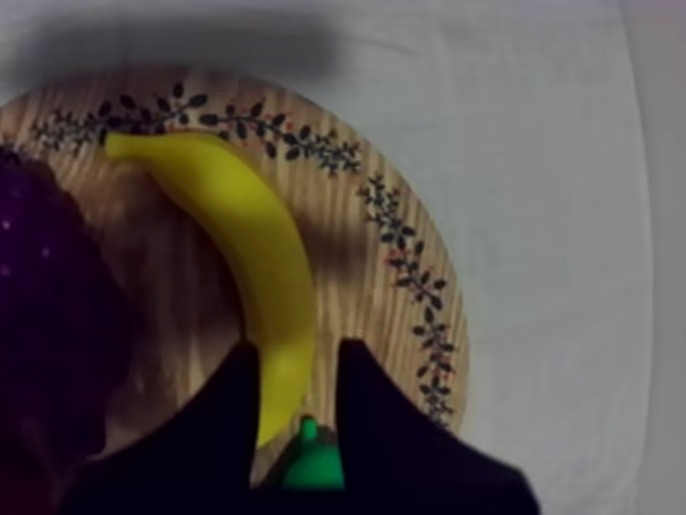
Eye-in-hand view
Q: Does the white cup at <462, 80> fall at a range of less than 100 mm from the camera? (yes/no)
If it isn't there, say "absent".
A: absent
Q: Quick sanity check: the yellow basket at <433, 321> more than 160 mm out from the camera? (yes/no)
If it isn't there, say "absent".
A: absent
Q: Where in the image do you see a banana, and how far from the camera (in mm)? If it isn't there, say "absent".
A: <241, 233>, 203 mm
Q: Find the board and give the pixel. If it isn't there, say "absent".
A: <408, 260>
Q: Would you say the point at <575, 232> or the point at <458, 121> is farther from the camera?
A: the point at <575, 232>
